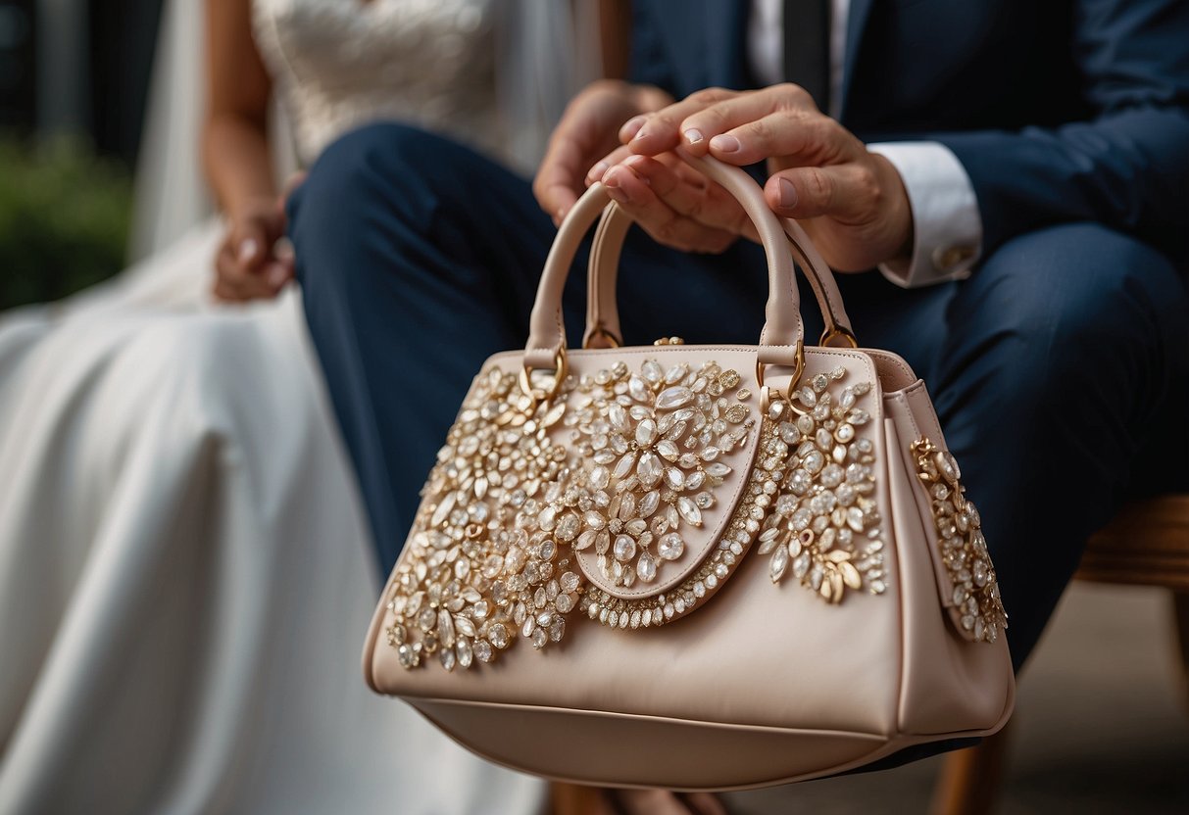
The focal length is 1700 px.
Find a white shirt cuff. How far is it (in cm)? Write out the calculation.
Pixel: (935, 214)
Endpoints: (924, 141), (944, 282)
Span in the image = √((944 - 924)² + (282 - 141)²) = 142 px
True span ≈ 7.6 cm
Distance = focal length · true span / span in the image = 1700 · 7.6 / 142 = 91.0 cm
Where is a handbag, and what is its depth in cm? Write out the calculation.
Pixel: (696, 549)
Endpoints: (406, 545), (991, 563)
Span in the image = √((991 - 406)² + (563 - 545)²) = 585 px
True span ≈ 27.5 cm
Distance = focal length · true span / span in the image = 1700 · 27.5 / 585 = 79.9 cm
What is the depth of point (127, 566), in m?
1.206
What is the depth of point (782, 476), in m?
0.783
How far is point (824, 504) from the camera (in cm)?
76.7
